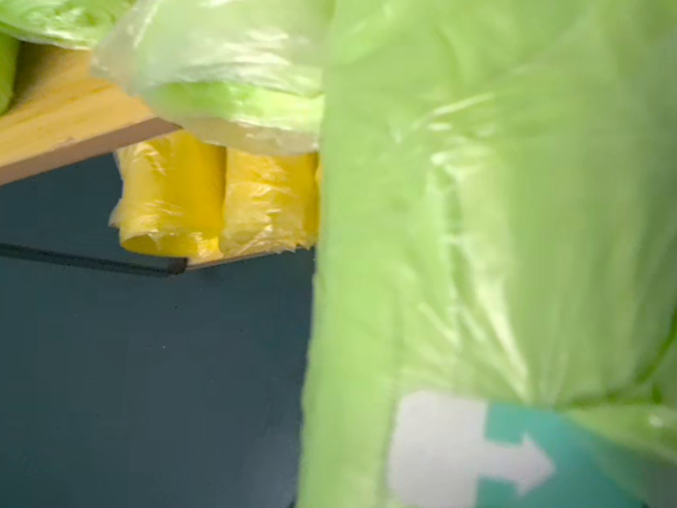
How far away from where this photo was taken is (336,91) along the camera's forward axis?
8.5cm

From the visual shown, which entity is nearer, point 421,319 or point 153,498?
point 421,319

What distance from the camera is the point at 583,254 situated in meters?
0.070

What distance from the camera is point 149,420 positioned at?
399 mm

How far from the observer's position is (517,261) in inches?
2.77

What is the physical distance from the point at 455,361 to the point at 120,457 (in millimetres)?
369

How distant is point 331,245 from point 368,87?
0.065ft

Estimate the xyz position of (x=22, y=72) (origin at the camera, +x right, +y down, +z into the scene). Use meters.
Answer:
(-0.099, -0.056, 0.220)

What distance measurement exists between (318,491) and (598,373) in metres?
0.035

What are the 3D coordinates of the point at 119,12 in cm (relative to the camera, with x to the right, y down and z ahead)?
(-5.6, -6.0, 17.3)

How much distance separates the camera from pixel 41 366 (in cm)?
44.6

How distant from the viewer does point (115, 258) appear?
43.0cm

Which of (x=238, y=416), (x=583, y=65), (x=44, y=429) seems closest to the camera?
(x=583, y=65)

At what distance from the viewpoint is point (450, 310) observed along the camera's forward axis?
73mm

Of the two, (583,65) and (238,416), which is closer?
(583,65)

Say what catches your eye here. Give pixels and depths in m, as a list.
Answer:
- green roll (507,180): 0.070 m
- white-and-teal label (468,457): 0.071 m

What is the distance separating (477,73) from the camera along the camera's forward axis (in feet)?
0.235

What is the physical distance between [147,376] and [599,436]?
0.363 metres
